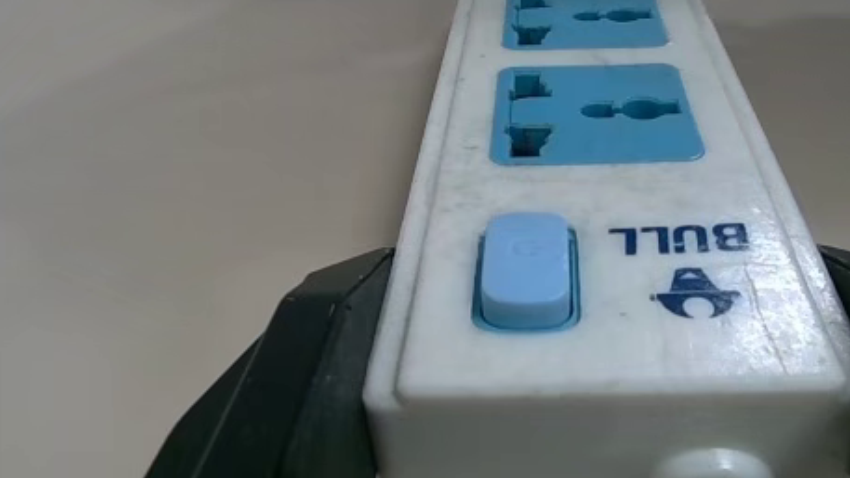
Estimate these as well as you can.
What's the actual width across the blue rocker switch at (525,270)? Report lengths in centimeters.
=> 1.2 centimeters
